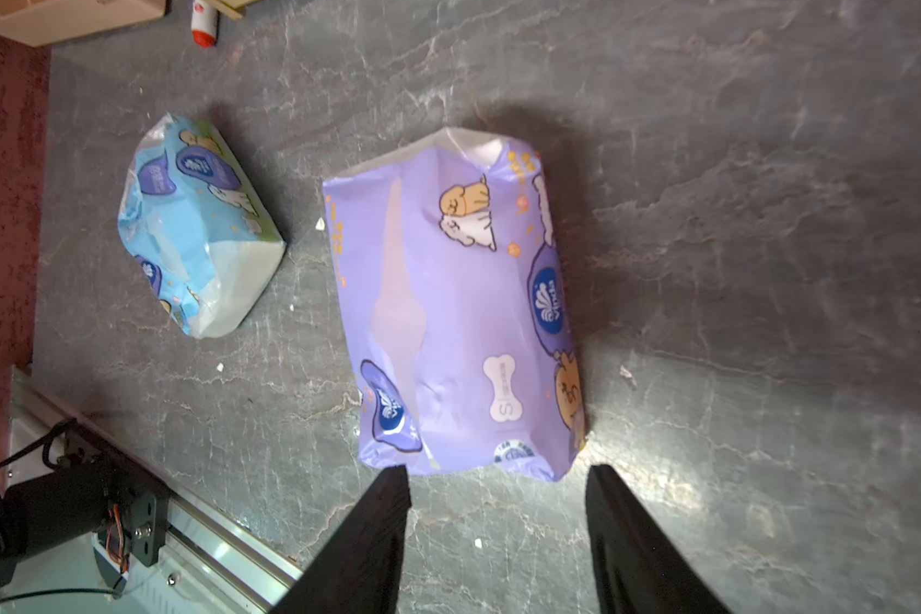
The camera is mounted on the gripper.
the lilac tissue pack near <437, 213> relative to gripper:
Left: 22 mm / up: 44 mm / forward: 80 mm.
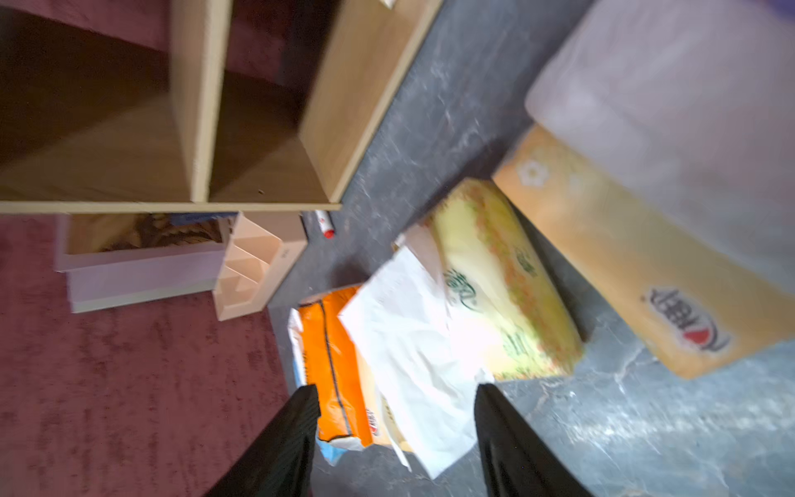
the pale yellow-orange pack near <705, 313> relative to gripper:
Right: 122 mm / up: 17 mm / forward: 24 mm.
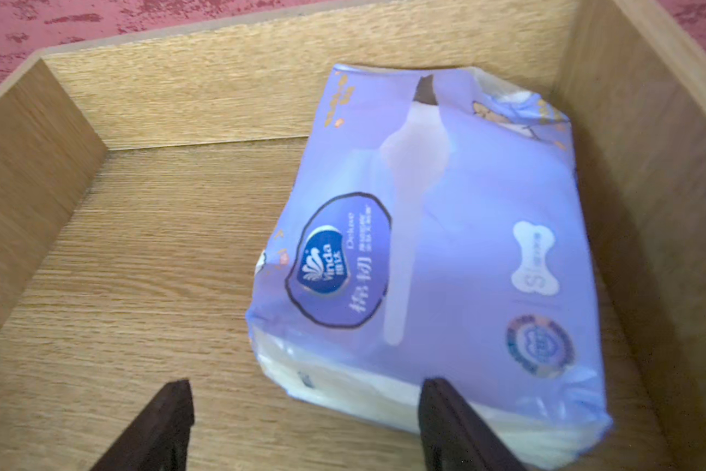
the lilac tissue pack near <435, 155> relative to gripper:
Right: 48 mm / up: 40 mm / forward: 64 mm.
